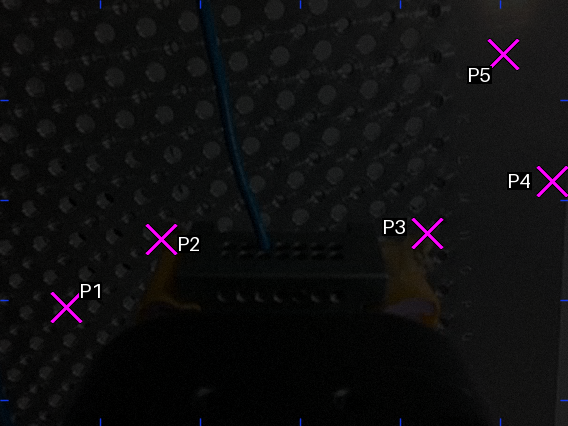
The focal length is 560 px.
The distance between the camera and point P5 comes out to 26cm.
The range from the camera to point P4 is 28cm.
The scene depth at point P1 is 32cm.
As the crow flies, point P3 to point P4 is 6cm.
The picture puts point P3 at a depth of 29cm.
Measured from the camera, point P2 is 30cm away.
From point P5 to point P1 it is 26cm.
